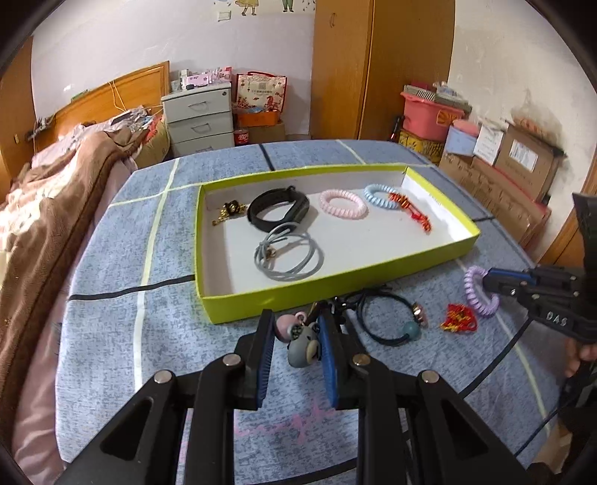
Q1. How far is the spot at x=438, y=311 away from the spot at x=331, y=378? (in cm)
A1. 14.7 cm

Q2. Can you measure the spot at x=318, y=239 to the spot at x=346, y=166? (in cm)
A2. 11.6 cm

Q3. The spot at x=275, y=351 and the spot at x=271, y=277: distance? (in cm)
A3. 6.2 cm

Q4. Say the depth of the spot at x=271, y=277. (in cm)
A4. 18.4 cm

